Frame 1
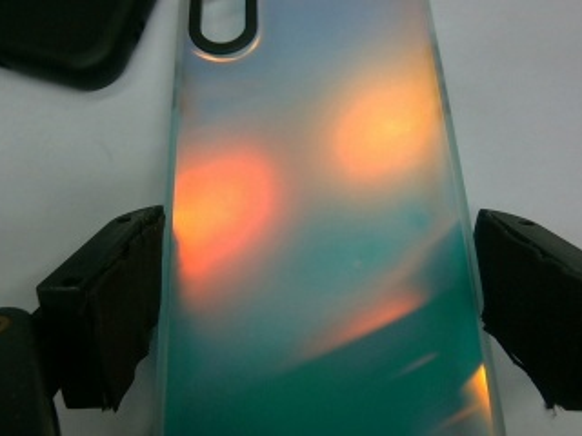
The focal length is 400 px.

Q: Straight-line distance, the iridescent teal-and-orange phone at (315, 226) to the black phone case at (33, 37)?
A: About 95 mm.
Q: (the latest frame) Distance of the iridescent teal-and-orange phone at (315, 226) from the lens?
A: About 93 mm.
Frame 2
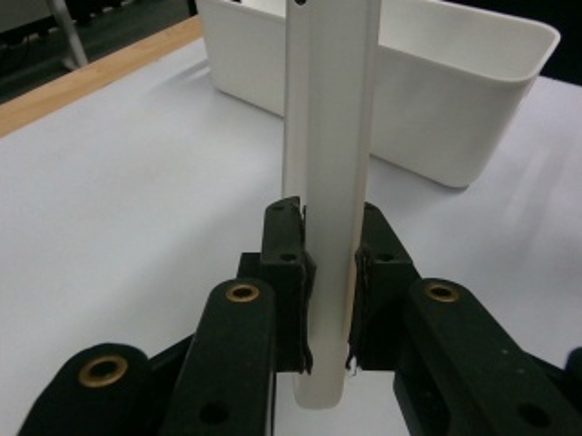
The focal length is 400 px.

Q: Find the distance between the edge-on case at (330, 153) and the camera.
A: About 71 mm.
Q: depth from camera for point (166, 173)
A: About 314 mm.
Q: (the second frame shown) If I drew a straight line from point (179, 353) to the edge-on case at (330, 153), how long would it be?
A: About 44 mm.
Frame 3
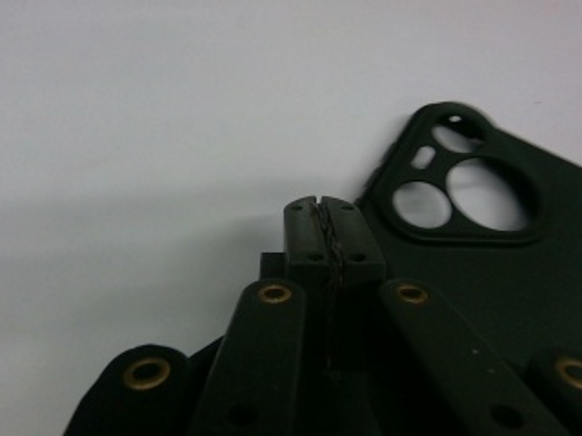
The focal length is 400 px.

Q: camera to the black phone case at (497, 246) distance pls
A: About 118 mm.
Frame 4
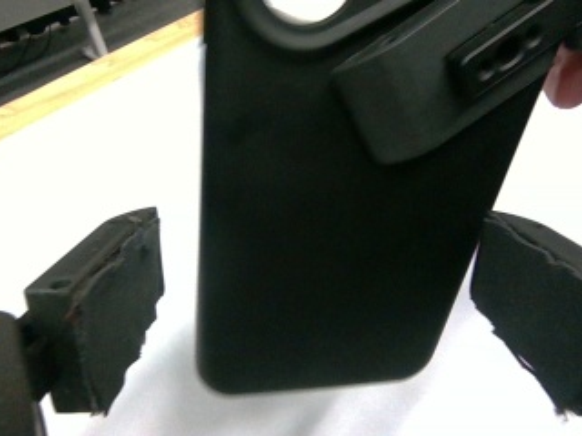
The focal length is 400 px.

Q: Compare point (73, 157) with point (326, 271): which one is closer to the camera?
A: Point (326, 271).
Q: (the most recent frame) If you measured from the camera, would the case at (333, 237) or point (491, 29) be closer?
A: Point (491, 29).
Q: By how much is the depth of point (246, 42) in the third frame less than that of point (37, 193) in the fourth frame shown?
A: 134 mm.
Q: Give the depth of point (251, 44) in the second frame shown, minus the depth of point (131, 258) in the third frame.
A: 207 mm.
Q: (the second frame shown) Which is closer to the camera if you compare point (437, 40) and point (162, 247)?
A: Point (162, 247).
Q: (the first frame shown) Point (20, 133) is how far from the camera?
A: About 110 mm.
